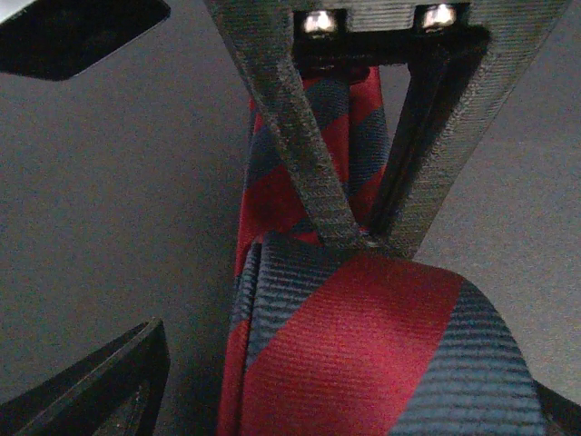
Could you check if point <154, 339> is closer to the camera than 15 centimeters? Yep
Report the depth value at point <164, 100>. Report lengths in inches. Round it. Approximately 7 inches
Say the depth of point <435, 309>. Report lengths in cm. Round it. Approximately 6 centimeters
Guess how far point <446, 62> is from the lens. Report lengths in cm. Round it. Approximately 7 centimeters
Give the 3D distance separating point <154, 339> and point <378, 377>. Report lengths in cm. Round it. Approximately 5 centimeters
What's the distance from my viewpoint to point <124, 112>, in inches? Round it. Approximately 7 inches
